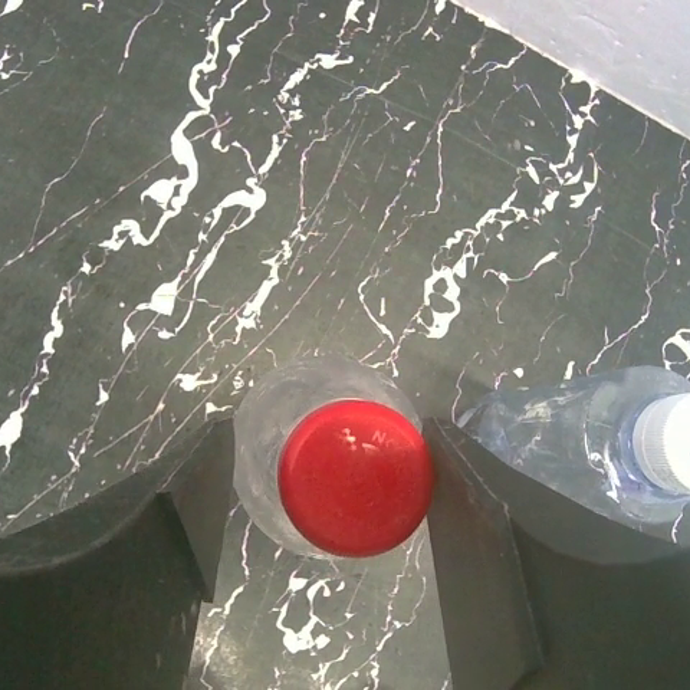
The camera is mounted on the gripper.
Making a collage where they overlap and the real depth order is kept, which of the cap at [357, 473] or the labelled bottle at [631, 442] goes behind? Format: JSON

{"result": "the labelled bottle"}

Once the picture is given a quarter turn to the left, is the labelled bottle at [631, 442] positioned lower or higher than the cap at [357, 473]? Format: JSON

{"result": "higher"}

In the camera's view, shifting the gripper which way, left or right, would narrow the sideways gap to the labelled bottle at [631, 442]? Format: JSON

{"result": "right"}

